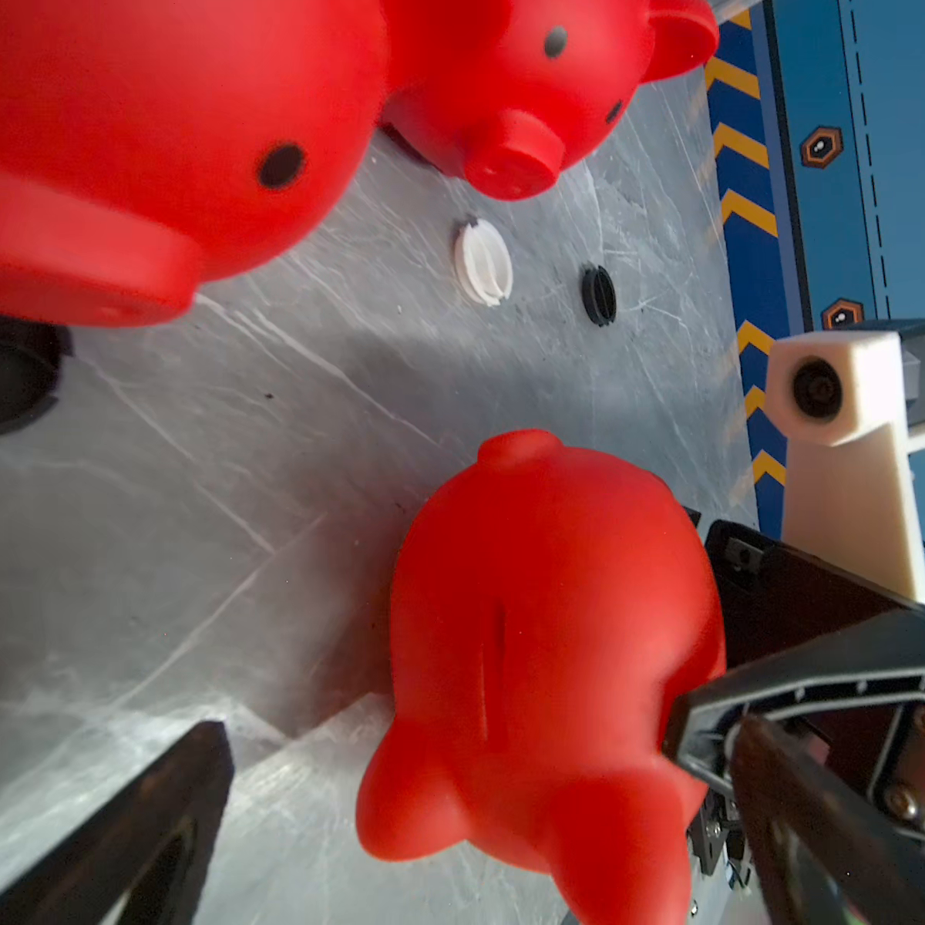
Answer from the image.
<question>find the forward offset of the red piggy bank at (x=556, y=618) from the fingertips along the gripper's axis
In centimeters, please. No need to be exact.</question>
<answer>Moving straight along its axis, the tool tip reaches the level of the red piggy bank at (x=556, y=618) after 3 centimeters.</answer>
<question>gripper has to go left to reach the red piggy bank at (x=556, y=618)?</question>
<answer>No.</answer>
